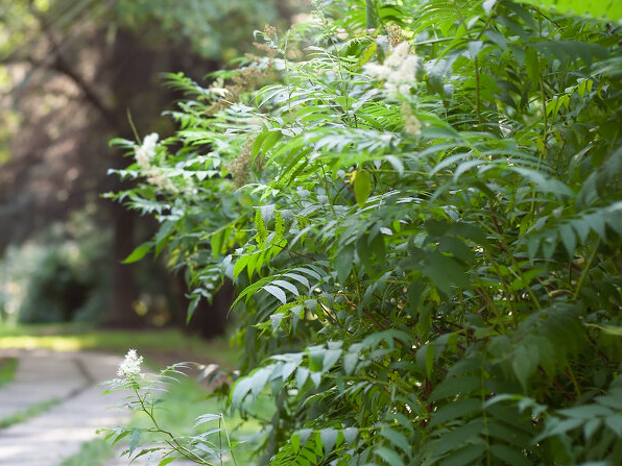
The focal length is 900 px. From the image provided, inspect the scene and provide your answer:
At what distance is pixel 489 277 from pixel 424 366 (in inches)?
10.7

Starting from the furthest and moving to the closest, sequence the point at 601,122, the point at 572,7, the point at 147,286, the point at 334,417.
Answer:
the point at 147,286 > the point at 334,417 > the point at 601,122 > the point at 572,7

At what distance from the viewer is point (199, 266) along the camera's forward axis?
11.2ft

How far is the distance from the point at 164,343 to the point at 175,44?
4715mm

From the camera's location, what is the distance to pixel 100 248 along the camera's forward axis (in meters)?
21.4

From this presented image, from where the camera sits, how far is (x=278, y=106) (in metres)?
3.16

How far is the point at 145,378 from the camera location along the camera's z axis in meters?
2.42

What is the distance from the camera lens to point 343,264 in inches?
80.8

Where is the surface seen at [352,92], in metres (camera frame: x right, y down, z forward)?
(0.11, -0.38, 2.46)

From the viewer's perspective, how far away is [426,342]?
241cm

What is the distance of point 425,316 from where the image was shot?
7.37ft

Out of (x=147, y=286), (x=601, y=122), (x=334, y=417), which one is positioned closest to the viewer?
(x=601, y=122)

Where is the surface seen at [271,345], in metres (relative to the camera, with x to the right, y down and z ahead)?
(-0.14, 0.38, 3.07)

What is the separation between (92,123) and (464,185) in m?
14.9

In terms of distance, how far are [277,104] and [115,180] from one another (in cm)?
1179

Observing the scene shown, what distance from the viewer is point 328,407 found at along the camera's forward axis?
8.71ft

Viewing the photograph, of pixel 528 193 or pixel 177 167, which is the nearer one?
pixel 528 193

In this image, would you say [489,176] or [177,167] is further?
[177,167]

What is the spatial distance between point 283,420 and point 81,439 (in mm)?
3757

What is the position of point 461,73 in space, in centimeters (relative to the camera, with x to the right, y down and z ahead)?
(38, -41, 234)

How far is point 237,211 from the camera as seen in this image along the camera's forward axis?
3094 millimetres

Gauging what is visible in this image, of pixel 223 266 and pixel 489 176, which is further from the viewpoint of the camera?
pixel 223 266

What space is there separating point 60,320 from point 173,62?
39.9 ft
